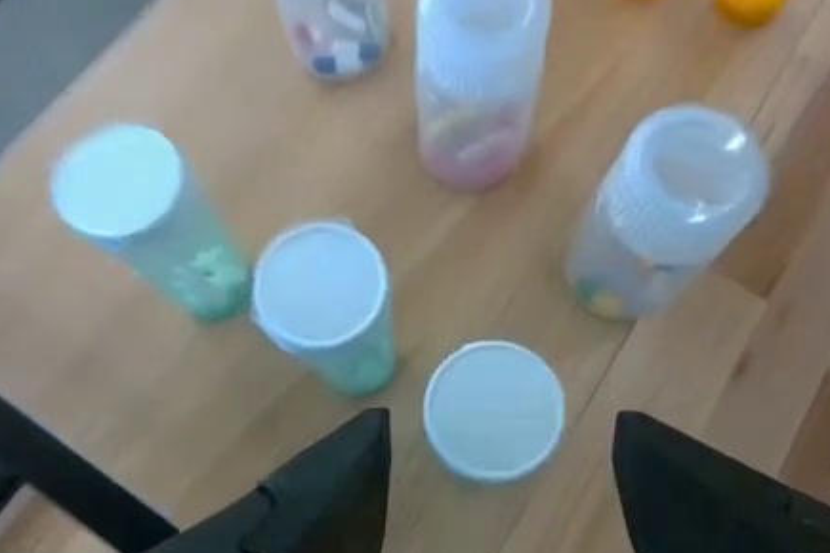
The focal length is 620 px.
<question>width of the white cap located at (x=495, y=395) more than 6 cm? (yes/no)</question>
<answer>No.</answer>
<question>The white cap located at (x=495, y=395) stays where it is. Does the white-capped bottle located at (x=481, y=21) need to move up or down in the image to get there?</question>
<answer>down</answer>
